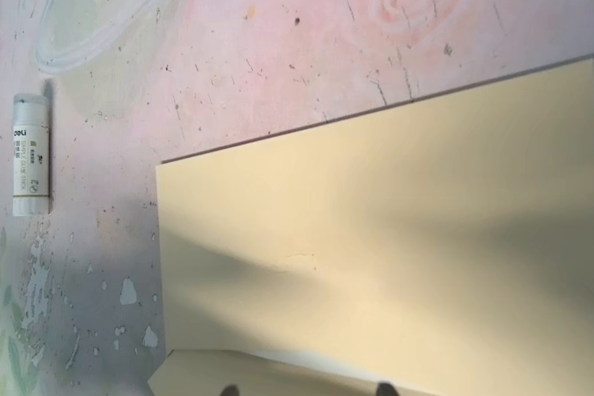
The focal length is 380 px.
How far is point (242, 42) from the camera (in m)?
0.205
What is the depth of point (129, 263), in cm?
26.3
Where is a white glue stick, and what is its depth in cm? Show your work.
Pixel: (29, 106)
Endpoints: (31, 94), (31, 215)
Size in pixels = 215 - 94 = 121 px
Physical size ~ 9.6 cm
Distance from the camera = focal length * physical size / size in pixels = 380 * 9.6 / 121 = 30.1 cm
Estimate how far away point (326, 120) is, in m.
0.173
